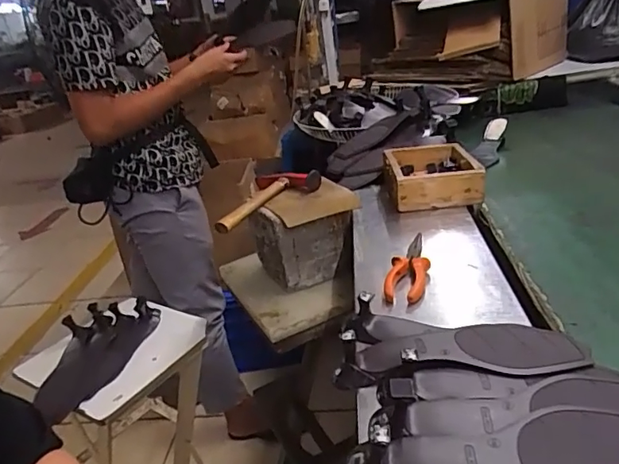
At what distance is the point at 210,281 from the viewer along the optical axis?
1.340 metres

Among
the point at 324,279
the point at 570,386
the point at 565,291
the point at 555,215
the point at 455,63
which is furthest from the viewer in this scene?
the point at 455,63

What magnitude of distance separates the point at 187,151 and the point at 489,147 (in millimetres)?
736

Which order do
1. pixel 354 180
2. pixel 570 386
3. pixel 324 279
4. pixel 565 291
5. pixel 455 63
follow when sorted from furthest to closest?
1. pixel 455 63
2. pixel 354 180
3. pixel 324 279
4. pixel 565 291
5. pixel 570 386

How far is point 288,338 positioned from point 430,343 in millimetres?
344

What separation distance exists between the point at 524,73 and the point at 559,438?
5.205ft

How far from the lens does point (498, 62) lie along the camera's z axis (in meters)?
1.610

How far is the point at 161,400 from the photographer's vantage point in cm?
128.6

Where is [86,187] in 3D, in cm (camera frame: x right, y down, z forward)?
(-53.3, -10.5, 122.3)

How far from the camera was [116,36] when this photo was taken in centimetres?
109.9

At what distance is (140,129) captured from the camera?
3.886 ft

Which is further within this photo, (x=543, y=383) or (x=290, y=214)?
(x=290, y=214)

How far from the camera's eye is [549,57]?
172.1 cm

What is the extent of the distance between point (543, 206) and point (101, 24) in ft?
3.106

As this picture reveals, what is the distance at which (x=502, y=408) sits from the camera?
1.501 ft

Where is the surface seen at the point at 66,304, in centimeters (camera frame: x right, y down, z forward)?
(-115.1, 34.4, 242.4)

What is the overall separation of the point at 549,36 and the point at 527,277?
130.6 cm

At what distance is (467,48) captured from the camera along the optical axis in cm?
158.2

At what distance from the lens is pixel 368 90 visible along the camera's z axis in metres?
1.495

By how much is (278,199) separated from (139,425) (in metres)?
1.116

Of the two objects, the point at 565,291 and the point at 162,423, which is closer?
the point at 565,291

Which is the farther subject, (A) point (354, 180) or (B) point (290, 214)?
(A) point (354, 180)

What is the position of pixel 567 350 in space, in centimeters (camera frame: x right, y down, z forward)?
(26.1, 12.0, 51.7)
